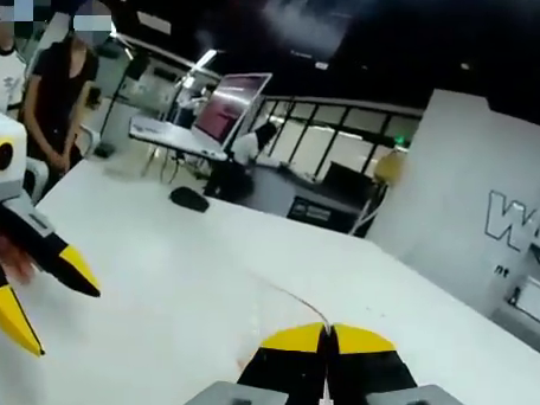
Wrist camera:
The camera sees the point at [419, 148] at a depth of 2.54 m.
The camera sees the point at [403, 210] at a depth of 2.56 m.
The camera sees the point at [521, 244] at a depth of 1.44 m.
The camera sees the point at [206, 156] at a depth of 0.61 m.
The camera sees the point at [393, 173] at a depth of 2.41 m.
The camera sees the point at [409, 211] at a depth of 2.51 m.
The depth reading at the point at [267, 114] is 5.73 m.
